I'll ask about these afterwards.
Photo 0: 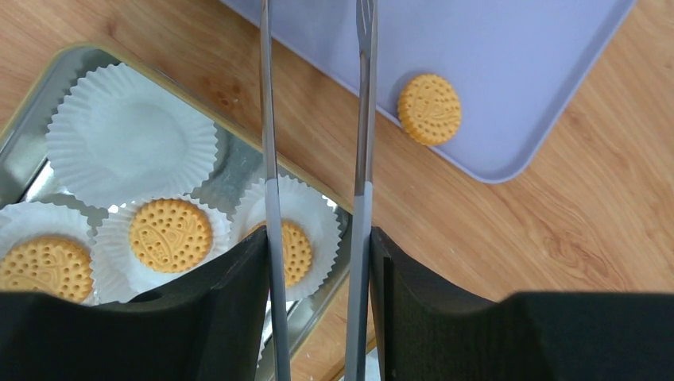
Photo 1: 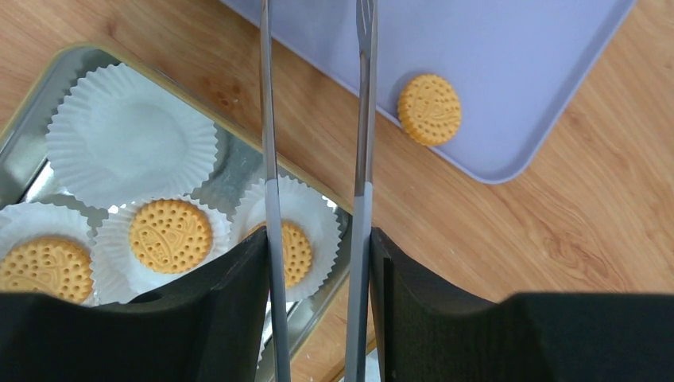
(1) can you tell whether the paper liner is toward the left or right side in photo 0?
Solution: Left.
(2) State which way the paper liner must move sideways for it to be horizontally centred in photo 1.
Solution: Right.
